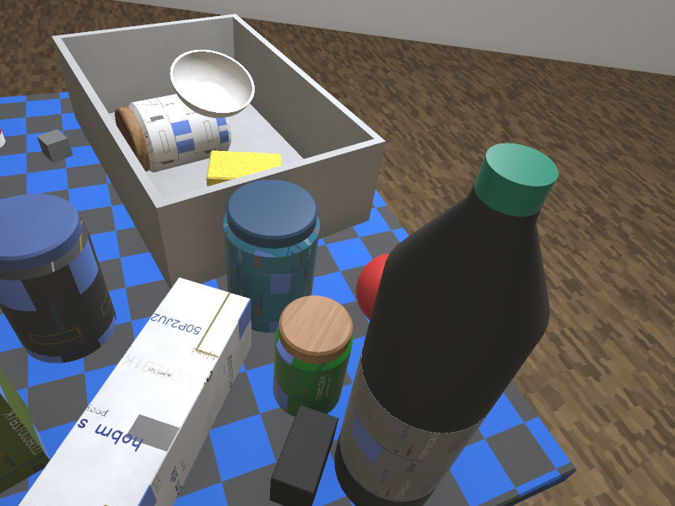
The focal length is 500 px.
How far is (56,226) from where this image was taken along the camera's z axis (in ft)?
1.260

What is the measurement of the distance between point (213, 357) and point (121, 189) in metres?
0.293

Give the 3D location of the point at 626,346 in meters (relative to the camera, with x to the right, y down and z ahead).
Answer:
(0.948, 0.306, 1.630)

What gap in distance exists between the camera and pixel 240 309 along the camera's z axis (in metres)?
0.429

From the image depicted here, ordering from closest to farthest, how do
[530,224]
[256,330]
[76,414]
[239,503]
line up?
[530,224], [239,503], [76,414], [256,330]

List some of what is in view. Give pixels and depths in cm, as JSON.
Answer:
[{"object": "jar", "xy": [170, 132], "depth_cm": 60.8}, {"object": "box", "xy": [303, 458], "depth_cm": 37.3}, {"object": "bottle", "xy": [447, 333], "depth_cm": 22.9}]

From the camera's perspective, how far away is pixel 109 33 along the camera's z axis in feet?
2.205

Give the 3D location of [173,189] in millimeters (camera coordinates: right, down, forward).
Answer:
(-211, -82, 639)

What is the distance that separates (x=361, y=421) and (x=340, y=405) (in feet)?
0.451

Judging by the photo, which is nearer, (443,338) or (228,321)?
(443,338)

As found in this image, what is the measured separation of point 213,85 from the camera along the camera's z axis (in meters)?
0.643

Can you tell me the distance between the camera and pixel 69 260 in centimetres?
38.6

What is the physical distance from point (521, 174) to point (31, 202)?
377 mm

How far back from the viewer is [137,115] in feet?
1.960

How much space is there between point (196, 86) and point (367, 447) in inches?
19.56

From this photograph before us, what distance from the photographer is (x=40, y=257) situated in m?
0.367

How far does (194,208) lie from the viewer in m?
0.465

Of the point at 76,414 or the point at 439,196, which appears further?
the point at 439,196
